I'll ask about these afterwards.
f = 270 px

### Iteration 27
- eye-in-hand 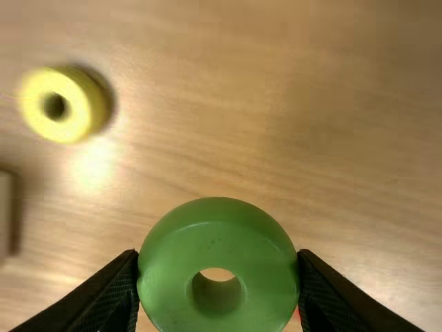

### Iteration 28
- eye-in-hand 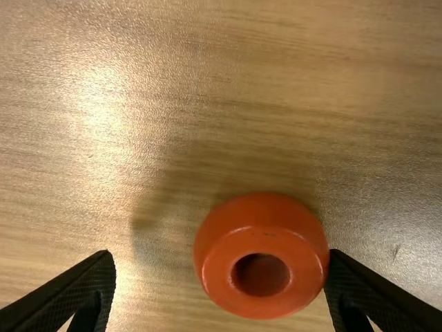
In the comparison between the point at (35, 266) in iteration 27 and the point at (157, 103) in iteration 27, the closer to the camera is the point at (157, 103) in iteration 27.
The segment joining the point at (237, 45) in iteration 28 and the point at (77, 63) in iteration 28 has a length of 4.8 cm.
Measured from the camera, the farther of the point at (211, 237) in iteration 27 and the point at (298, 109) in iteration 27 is the point at (298, 109) in iteration 27.
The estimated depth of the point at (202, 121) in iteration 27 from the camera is 18.0 cm.
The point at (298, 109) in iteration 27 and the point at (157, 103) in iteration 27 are 9.3 cm apart.
